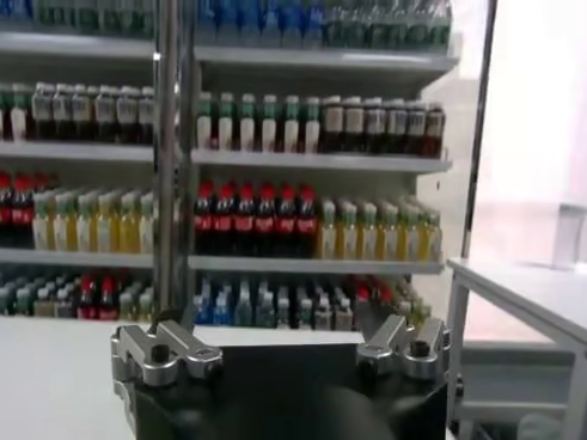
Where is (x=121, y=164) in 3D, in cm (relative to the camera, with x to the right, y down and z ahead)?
(-69.7, -22.5, 156.2)

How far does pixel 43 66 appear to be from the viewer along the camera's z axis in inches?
58.17

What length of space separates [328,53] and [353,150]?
12.92 inches

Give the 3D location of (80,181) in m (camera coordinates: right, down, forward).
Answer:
(-0.871, -0.159, 1.565)

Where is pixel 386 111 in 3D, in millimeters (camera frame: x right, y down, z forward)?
(310, -362, 1354)

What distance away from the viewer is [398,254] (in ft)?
4.59

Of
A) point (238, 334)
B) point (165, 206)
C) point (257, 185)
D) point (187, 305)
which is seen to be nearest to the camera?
point (238, 334)

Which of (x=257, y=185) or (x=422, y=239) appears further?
(x=257, y=185)

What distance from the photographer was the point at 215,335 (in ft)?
2.03

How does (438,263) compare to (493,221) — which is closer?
(438,263)

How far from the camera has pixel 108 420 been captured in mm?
403

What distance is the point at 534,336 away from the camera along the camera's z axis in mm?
2134

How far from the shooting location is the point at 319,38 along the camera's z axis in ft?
4.41

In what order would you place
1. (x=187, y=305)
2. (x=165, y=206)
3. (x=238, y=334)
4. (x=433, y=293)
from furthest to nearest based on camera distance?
(x=433, y=293)
(x=187, y=305)
(x=165, y=206)
(x=238, y=334)

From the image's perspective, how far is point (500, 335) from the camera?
2.09 meters

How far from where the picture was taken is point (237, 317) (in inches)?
53.78

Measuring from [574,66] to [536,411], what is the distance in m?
1.53

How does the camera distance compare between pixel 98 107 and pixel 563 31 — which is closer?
pixel 98 107

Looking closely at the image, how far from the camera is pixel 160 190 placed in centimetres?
120.8

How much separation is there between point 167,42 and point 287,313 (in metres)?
0.94

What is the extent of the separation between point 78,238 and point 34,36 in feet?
2.18

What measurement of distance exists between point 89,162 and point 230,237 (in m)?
0.70

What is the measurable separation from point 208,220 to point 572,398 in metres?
1.04
